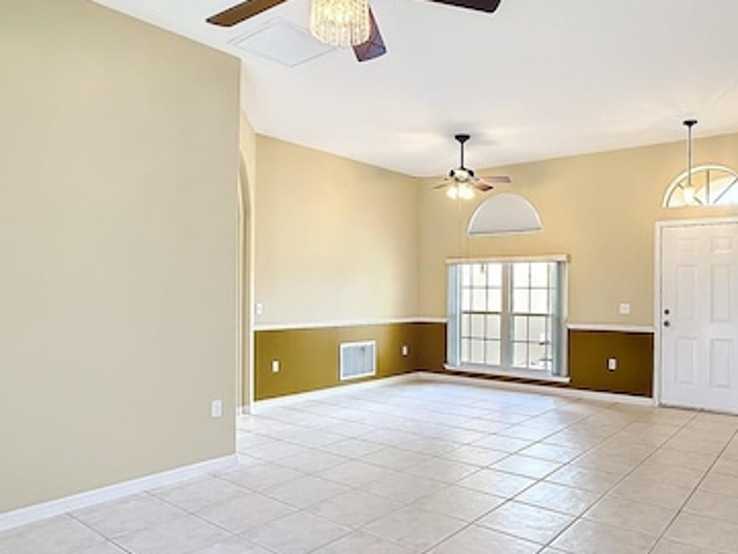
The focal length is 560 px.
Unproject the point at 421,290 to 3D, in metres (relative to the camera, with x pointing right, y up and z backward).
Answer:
(0.84, -0.21, -8.60)

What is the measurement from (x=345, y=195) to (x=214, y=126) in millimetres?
3329

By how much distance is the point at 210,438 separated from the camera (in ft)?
13.9

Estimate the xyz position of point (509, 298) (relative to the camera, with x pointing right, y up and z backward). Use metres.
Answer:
(1.98, -0.31, -7.68)

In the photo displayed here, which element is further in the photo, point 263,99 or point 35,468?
point 263,99

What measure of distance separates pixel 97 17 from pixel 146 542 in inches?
122

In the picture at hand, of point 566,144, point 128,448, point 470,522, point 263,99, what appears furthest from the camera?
point 566,144

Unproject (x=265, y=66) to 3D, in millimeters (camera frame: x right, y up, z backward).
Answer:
(-776, 1630, -4530)

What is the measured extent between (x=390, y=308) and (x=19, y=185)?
5.39 meters

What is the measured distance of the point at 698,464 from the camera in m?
4.11

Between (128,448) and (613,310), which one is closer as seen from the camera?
(128,448)

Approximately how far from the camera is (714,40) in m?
3.66

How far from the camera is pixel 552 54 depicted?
4.01m

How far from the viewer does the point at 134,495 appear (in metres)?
3.79

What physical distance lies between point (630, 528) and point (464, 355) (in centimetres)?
520

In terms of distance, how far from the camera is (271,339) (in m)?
6.58

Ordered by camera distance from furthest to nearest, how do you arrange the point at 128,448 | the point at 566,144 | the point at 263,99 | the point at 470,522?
the point at 566,144
the point at 263,99
the point at 128,448
the point at 470,522

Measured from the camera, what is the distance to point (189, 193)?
4132mm

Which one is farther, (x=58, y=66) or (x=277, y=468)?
(x=277, y=468)

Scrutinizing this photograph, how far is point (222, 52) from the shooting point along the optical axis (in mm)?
4306

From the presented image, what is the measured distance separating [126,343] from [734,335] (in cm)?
582

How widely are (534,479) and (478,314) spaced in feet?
14.0

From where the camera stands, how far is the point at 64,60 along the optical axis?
3563 mm
